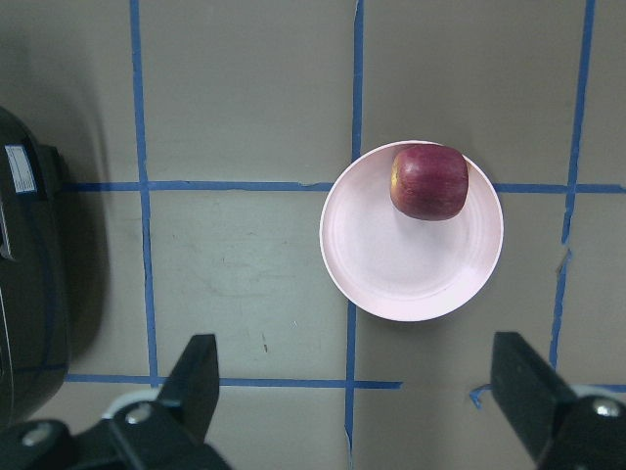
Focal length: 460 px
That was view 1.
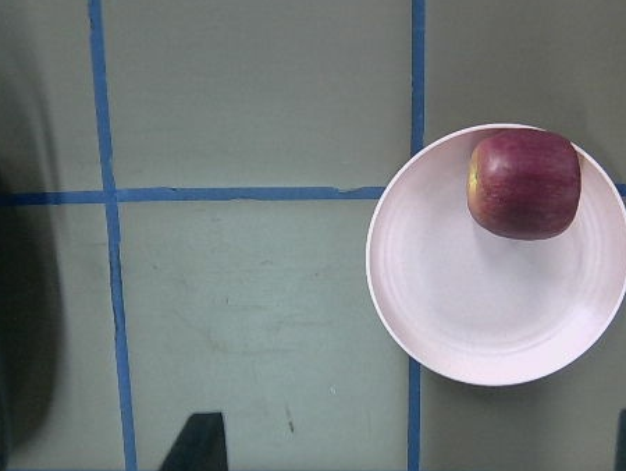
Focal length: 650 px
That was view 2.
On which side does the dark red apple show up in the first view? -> Right
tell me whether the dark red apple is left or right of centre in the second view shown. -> Right
